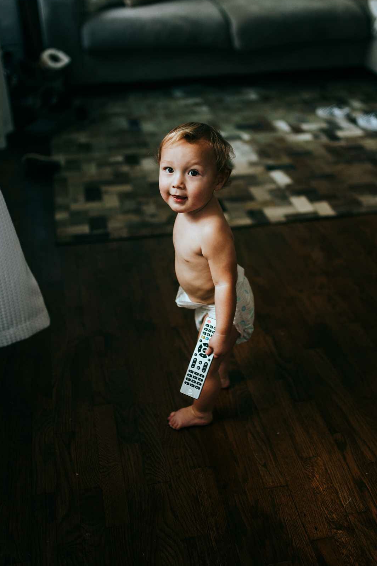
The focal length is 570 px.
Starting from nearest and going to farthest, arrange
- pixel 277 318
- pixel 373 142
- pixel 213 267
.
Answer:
pixel 213 267 → pixel 277 318 → pixel 373 142

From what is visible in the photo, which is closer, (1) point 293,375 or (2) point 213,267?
(2) point 213,267

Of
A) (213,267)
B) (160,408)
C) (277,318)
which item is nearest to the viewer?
(213,267)

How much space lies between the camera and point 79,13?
125 inches

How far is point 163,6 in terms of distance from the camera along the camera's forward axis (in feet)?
10.7

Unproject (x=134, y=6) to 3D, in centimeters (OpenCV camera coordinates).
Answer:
(-31, -159, 329)

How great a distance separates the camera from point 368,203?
2.39 metres

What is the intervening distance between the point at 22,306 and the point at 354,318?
1.00 meters

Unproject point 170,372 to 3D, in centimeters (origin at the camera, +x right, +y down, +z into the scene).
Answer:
(-5, 25, 159)

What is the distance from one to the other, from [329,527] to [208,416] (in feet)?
1.24

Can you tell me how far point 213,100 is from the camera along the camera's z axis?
11.0 feet

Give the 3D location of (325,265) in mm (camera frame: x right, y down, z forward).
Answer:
(487, -61, 2036)

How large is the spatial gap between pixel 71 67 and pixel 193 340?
2.21m

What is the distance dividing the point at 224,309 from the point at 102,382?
1.62 ft

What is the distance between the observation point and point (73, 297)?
1.87 metres

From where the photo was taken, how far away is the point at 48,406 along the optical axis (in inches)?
58.0

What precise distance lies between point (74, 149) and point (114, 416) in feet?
5.74

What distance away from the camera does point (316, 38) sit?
133 inches

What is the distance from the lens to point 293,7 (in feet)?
10.8

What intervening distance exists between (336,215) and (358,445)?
116cm

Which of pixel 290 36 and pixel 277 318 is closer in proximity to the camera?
pixel 277 318

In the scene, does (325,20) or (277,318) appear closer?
(277,318)

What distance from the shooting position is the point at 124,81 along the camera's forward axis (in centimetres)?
339
